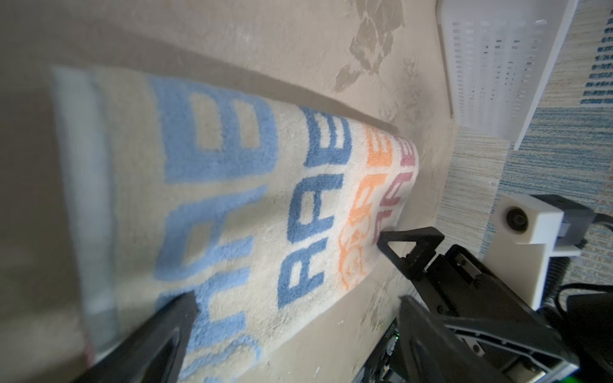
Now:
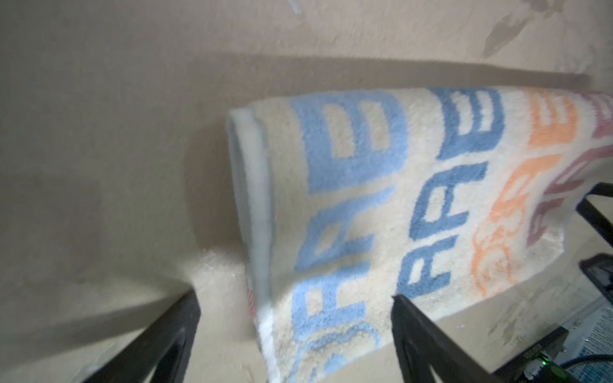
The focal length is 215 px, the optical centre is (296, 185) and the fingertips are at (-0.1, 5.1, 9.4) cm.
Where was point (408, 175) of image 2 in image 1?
[280, 176]
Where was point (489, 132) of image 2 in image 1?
[342, 150]
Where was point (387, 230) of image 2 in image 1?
[266, 232]
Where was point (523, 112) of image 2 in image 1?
[363, 139]
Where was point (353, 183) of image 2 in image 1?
[221, 177]
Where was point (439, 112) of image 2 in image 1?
[305, 125]
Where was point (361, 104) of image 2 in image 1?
[234, 102]
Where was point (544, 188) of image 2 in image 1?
[380, 200]
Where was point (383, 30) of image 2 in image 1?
[255, 42]
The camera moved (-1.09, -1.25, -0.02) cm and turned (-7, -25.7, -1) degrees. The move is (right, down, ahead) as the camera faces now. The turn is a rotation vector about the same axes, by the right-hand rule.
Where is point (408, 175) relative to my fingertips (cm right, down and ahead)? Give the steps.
Match in image 1: (280, 176)
Lens distortion: small
With the camera's turn undone = (280, 176) rotated by (7, 25.7, 1) degrees = (381, 148)
Shift in x = 381 - 408 = -27 px
Pixels from centre = 381 - 296 = 85 px
Depth = (focal length * move right - pixels from centre * move ahead) / shift = (215 * (-1.09) - 85 * (-0.02)) / (-27) = (-234.35 - (-1.7)) / (-27) = -232.65 / (-27) = 8.6 cm
Right of the camera = (x - centre x) * depth / focal length = (408 - 296) * 8.6 / 215 = 4.5 cm
Down from the camera = (y - centre y) * depth / focal length = (175 - 185) * 8.6 / 215 = -0.4 cm
From the fingertips = (right, down, depth) - fingertips = (4.5, -0.4, 8.6) - (-0.1, 5.1, 9.4) = (4.6, -5.5, -0.8) cm
Would closing now pinch that exact spot? no
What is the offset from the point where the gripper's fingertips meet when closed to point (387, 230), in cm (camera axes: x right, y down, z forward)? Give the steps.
Match in image 1: (266, 232)
Lens distortion: small
With the camera's turn undone = (266, 232) rotated by (7, 25.7, 1) degrees = (364, 206)
Shift in y = 206 - 230 = -24 px
Pixels from centre = 206 - 185 = 21 px
Depth = (focal length * move down - pixels from centre * move ahead) / shift = (215 * (-1.25) - 21 * (-0.02)) / (-24) = (-268.75 - (-0.42)) / (-24) = -268.33 / (-24) = 11.2 cm
Right of the camera ≈ 4.8 cm
Down from the camera ≈ 2.2 cm
From the fingertips = (right, down, depth) - fingertips = (4.8, 2.2, 11.2) - (-0.1, 5.1, 9.4) = (4.9, -2.9, 1.8) cm
Would closing now pinch that exact spot? no
